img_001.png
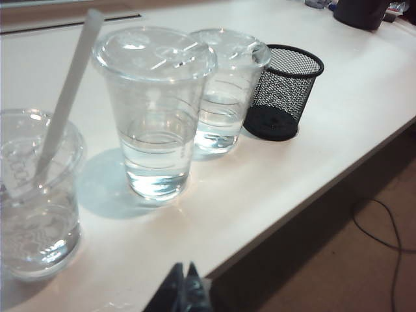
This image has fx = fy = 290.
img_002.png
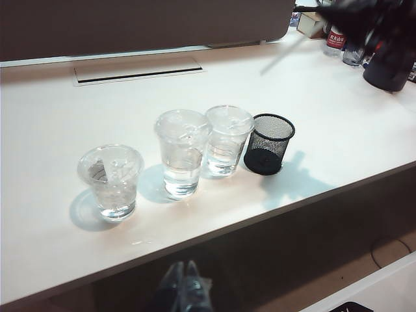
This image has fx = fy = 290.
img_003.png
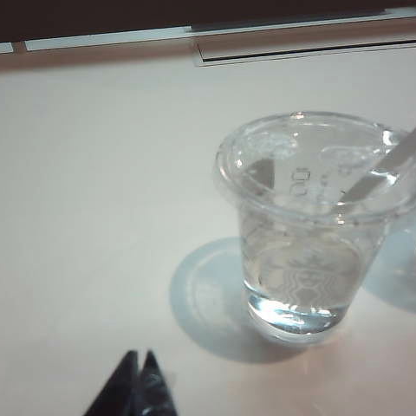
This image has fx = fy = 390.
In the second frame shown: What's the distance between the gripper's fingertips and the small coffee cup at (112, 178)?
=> 381 millimetres, roughly.
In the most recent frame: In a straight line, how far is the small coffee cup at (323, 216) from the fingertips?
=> About 99 millimetres from the small coffee cup at (323, 216).
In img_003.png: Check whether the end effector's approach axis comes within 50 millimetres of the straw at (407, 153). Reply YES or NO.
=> NO
